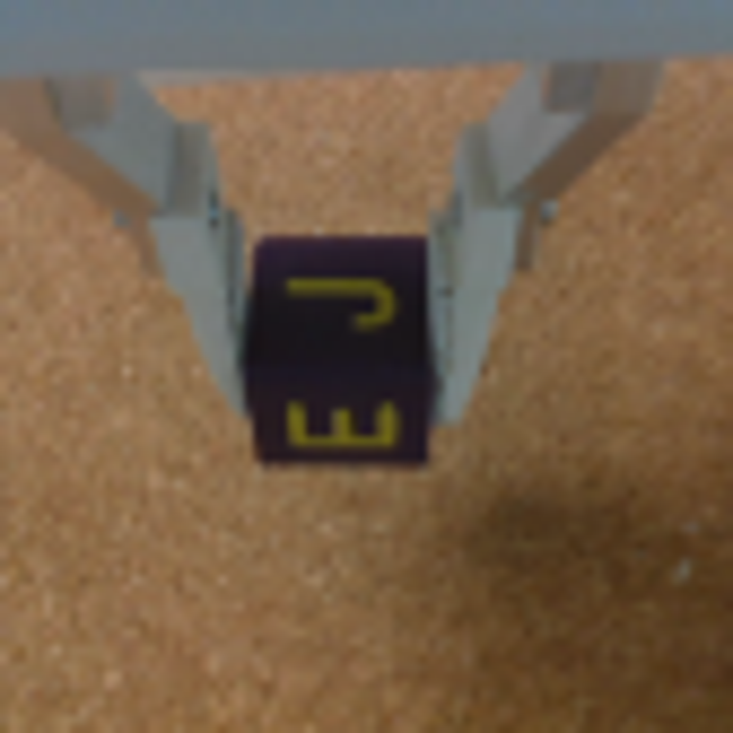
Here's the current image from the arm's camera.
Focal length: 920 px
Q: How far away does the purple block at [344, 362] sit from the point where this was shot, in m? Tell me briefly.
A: 0.175 meters or so.
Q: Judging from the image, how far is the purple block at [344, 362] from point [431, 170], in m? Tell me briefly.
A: Close to 0.175 meters.
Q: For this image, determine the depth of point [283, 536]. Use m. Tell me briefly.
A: About 0.266 meters.
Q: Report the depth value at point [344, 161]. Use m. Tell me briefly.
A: Around 0.342 meters.
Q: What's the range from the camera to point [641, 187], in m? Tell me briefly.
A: 0.311 meters.
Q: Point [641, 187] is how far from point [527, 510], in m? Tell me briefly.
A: I get 0.123 meters.
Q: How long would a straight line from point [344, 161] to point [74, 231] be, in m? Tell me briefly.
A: Roughly 0.106 meters in a straight line.
